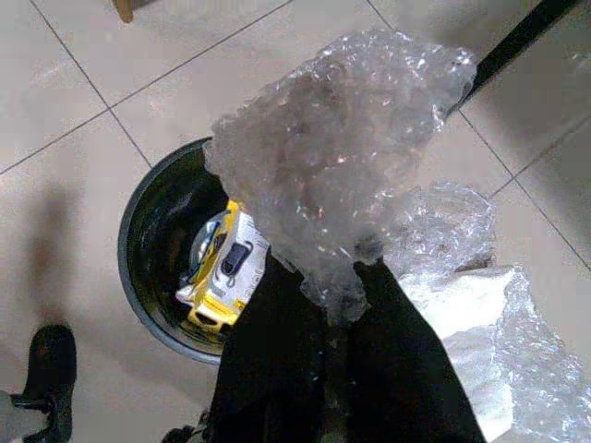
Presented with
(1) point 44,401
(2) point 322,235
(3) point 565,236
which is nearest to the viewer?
(2) point 322,235

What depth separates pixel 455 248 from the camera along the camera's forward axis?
122 mm

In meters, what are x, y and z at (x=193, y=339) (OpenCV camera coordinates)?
(-0.121, 0.145, 0.443)

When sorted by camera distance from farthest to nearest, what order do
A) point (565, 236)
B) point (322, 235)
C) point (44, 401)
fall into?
point (565, 236), point (44, 401), point (322, 235)

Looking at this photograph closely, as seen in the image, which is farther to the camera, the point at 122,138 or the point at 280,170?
the point at 122,138

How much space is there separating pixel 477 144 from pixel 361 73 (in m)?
0.744

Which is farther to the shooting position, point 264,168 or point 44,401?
point 44,401

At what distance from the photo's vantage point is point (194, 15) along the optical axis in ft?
2.318

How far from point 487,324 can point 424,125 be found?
0.077 meters

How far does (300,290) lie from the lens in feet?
0.213

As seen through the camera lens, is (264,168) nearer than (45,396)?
Yes

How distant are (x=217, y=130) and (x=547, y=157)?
0.848 meters

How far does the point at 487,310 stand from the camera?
4.98 inches

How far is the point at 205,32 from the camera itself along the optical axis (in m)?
0.703

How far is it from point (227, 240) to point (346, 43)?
0.437 m

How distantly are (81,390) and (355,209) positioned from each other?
0.667 meters

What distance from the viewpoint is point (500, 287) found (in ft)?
0.421

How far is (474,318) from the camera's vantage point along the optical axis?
12.5 cm

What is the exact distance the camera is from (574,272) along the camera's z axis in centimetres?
71.2

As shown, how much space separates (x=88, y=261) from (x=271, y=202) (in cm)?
64.0

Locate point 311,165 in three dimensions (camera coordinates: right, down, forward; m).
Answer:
(0.003, -0.010, 0.074)

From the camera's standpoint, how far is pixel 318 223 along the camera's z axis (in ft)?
0.232

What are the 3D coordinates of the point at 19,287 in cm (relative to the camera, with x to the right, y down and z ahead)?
(-44.3, 11.3, 59.8)
